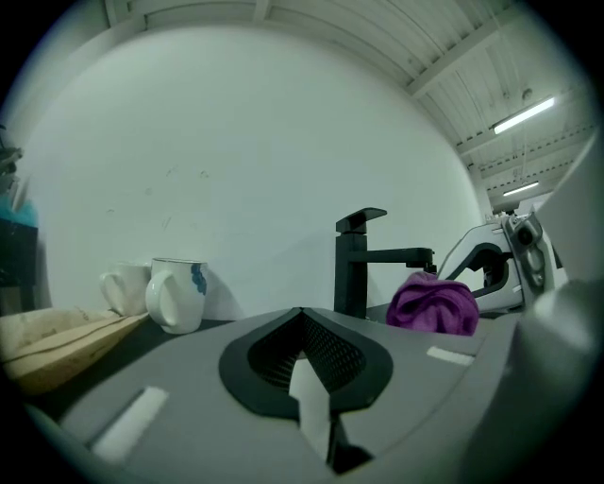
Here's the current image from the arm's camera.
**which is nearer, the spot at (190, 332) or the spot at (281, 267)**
The spot at (190, 332).

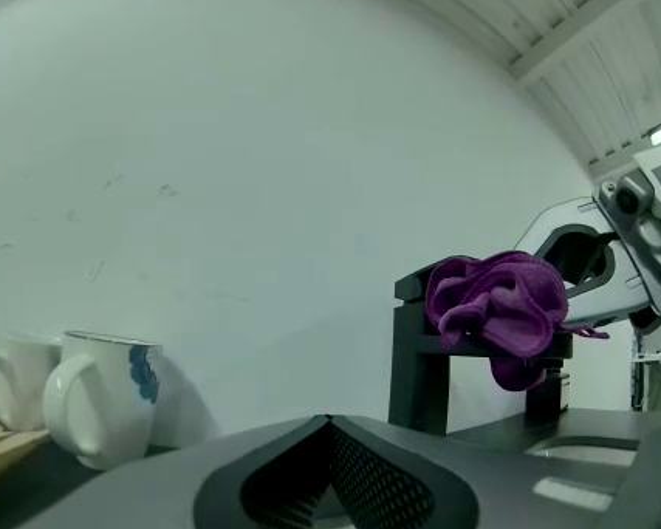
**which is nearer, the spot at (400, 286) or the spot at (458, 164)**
The spot at (400, 286).

